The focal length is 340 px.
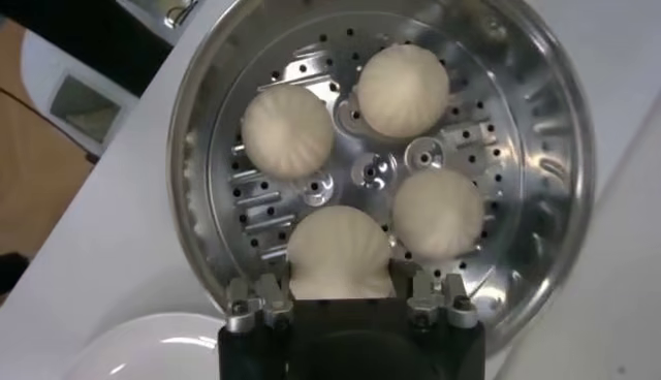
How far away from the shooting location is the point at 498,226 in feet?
0.986

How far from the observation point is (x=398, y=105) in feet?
0.868

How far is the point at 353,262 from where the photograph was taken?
8.97 inches

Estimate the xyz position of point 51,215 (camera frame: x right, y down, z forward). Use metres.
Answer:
(-0.961, 0.065, 1.147)

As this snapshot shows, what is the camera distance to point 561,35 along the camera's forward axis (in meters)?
0.479

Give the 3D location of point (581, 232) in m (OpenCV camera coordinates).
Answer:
(0.185, 0.027, 0.250)

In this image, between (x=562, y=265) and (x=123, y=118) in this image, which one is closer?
(x=562, y=265)

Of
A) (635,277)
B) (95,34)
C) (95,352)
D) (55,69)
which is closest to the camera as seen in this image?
(95,352)

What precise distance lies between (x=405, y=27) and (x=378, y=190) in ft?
0.488

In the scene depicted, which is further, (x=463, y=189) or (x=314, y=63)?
(x=314, y=63)

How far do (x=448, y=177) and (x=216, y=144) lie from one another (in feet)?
0.636

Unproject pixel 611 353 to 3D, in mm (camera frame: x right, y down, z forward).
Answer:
(387, 218, 468)

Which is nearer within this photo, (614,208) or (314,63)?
(314,63)

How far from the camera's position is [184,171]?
0.760 ft

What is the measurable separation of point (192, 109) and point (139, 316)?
32.6cm

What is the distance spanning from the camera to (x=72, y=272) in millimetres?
428

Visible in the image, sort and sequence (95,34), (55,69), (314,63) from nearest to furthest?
(314,63) → (95,34) → (55,69)

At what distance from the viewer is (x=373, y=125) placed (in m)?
0.288

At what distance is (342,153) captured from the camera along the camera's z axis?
0.999 ft

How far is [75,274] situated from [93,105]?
777 mm

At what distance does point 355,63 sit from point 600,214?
41.9cm

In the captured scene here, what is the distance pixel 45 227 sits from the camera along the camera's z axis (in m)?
1.145

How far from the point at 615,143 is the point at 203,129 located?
1.794 ft
